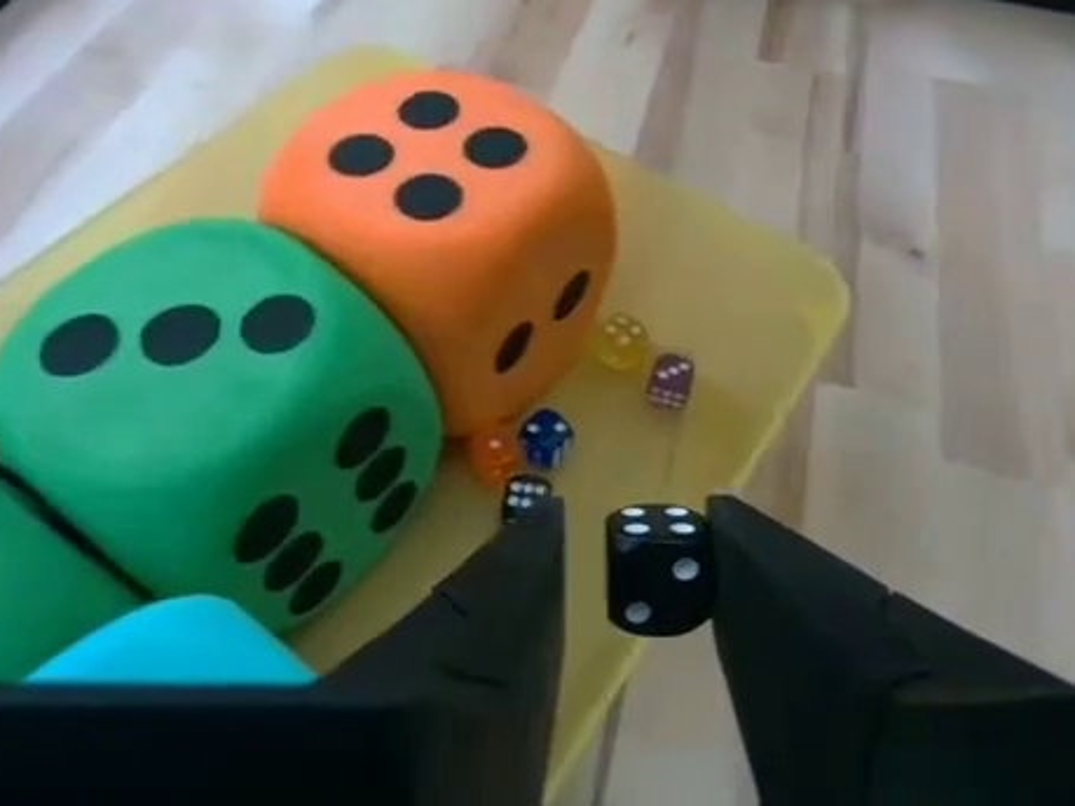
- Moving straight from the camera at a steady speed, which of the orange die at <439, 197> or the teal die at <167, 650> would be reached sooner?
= the teal die
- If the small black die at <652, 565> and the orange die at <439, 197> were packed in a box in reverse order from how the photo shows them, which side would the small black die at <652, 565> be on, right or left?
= left
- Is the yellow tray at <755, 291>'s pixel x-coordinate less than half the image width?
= no
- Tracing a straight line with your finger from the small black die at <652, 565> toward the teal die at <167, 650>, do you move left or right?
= left
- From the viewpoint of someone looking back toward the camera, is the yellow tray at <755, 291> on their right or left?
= left
